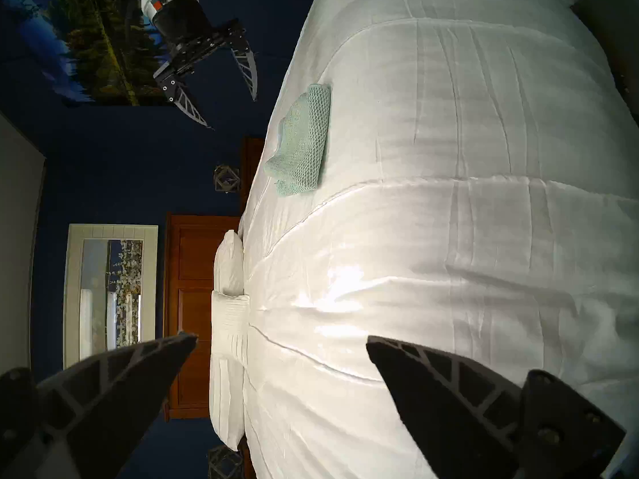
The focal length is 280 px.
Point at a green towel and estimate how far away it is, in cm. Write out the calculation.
Pixel: (295, 164)
Edges: (286, 195), (306, 90)
Apparent span = √((306 - 286)² + (195 - 90)²) = 107 px
Physical span ≈ 18.3 cm
Depth = focal length · physical span / apparent span = 280 · 18.3 / 107 = 47.9 cm
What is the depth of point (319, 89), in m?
0.414
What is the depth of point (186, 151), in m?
2.185
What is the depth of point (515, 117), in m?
0.237
